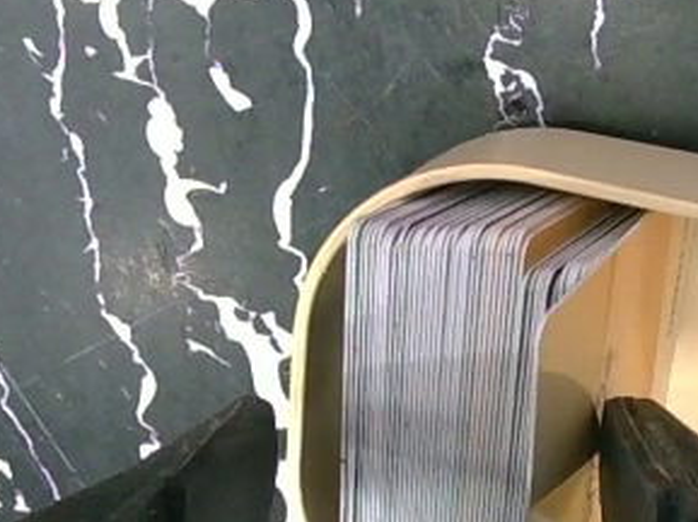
From the camera's viewpoint, the closer of point (x=607, y=206) and point (x=192, y=192) is point (x=607, y=206).
Point (x=220, y=235) is at a depth of 22 cm.
The z-distance from the camera to point (x=486, y=13) is 18 cm.
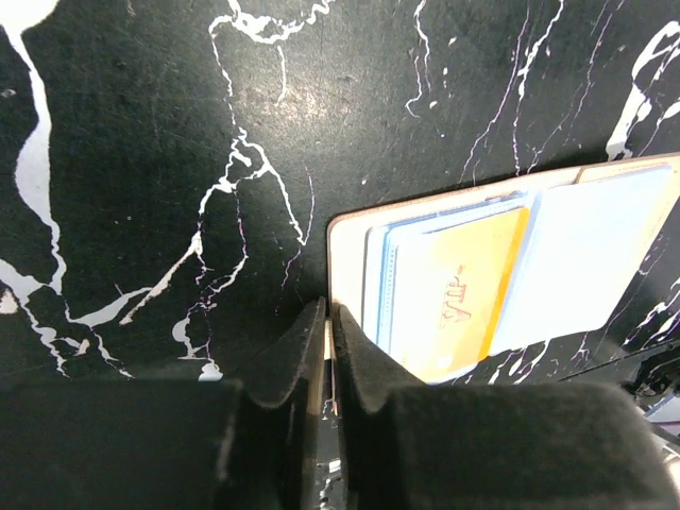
From the camera's viewpoint, the closer of point (x=425, y=344) and point (x=306, y=71) is point (x=306, y=71).
Point (x=148, y=222) is at a depth of 11 cm.
The z-distance from the camera to point (x=159, y=117) is 9 cm.
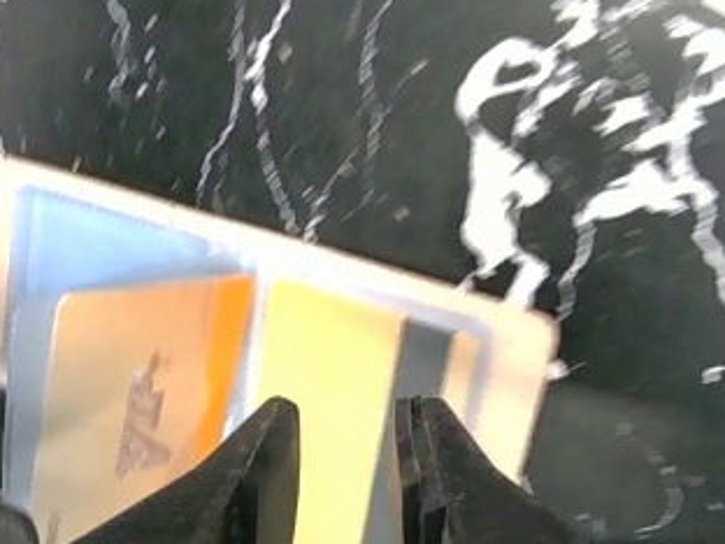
From the camera's viewpoint, the closer of point (x=554, y=291) and point (x=1, y=273) is point (x=554, y=291).
Point (x=12, y=342) is at a depth of 27 cm.
The z-distance from the camera to point (x=551, y=298) is 21 cm.
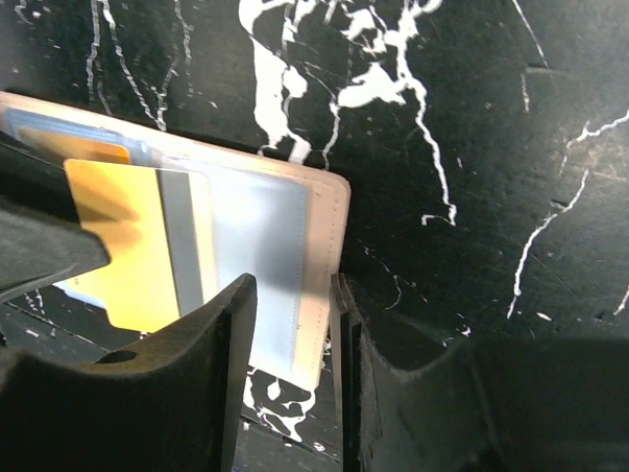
From the camera's viewpoint, the closer of point (x=500, y=191) and point (x=284, y=409) is point (x=500, y=191).
Point (x=308, y=453) is at a depth of 23 cm.
The z-distance from the camera to point (x=378, y=207) is 13 cm.
